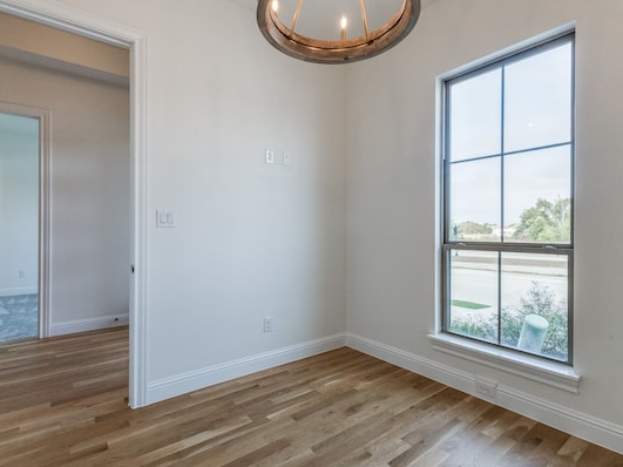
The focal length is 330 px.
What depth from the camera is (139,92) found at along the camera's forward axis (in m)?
2.20

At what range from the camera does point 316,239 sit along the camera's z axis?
3.18 m

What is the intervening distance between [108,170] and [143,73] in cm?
232

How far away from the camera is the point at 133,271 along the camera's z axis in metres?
2.20

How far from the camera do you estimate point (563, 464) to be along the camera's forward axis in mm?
1685

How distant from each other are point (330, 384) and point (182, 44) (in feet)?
9.02

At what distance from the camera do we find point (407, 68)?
2819 millimetres

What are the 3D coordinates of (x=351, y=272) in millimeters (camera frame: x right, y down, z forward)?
(403, 402, 3360)

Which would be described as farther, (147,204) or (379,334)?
(379,334)

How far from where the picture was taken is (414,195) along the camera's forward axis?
276 cm

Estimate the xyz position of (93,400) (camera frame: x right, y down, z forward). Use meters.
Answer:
(-1.51, 1.16, 2.25)

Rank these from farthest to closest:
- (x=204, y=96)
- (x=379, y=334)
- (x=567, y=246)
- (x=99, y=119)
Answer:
(x=99, y=119) → (x=379, y=334) → (x=204, y=96) → (x=567, y=246)

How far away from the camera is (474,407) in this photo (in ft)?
7.26

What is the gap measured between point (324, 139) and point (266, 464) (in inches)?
104

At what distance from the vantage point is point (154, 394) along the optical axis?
88.1 inches

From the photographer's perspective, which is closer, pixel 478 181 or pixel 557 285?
pixel 557 285

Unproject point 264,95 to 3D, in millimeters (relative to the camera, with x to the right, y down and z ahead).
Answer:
(-399, -1164, 2817)

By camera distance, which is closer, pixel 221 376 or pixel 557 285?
pixel 557 285

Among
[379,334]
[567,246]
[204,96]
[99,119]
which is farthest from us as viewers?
[99,119]

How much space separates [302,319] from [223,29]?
2.51m

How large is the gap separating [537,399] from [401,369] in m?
1.01

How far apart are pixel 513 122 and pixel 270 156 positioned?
5.98ft

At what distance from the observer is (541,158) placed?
216 cm
